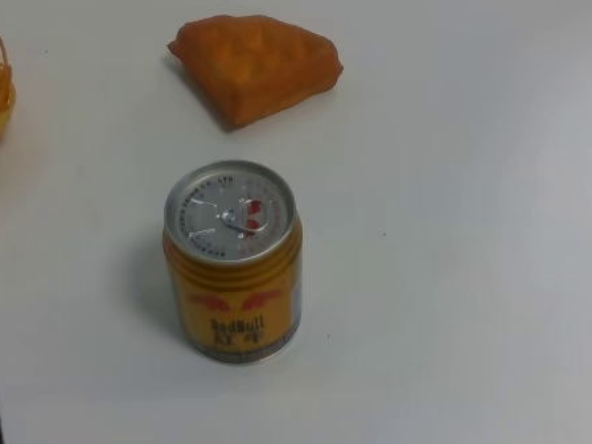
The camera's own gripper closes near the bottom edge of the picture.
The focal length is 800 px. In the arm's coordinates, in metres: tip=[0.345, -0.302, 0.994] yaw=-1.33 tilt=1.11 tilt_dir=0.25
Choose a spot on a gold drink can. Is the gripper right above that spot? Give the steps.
Gold drink can: pixel (234, 260)
Spot straight below the gripper: below the image
Offset right in the image ≈ -0.026 m
Offset up in the image ≈ 0.161 m
Image right, in the arm's axes = (cos(yaw), sin(yaw)) = (cos(-1.33), sin(-1.33)) = (0.238, -0.971)
Image up, in the arm's axes = (-sin(yaw), cos(yaw)) = (0.971, 0.238)
Move = offset right × image right + offset up × image up = -0.026 × (0.238, -0.971) + 0.161 × (0.971, 0.238) = (0.150, 0.064) m
Goal = tip + move = (0.345, -0.302) + (0.150, 0.064) = (0.495, -0.238) m
Length of the move = √(0.150² + 0.064²) = 0.163 m
Lined up (within 0.02 m)? 0.163 ≥ 0.02, so no
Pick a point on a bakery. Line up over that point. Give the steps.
Bakery: pixel (257, 66)
Spot straight below the gripper: below the image
Offset right in the image ≈ -0.021 m
Offset up in the image ≈ 0.347 m
Image right, in the arm's axes = (cos(yaw), sin(yaw)) = (cos(-1.33), sin(-1.33)) = (0.238, -0.971)
Image up, in the arm's axes = (-sin(yaw), cos(yaw)) = (0.971, 0.238)
Move = offset right × image right + offset up × image up = -0.021 × (0.238, -0.971) + 0.347 × (0.971, 0.238) = (0.332, 0.103) m
Goal = tip + move = (0.345, -0.302) + (0.332, 0.103) = (0.677, -0.199) m
Length of the move = √(0.332² + 0.103²) = 0.348 m
Lined up before moving (within 0.02 m)? 0.348 ≥ 0.02, so no
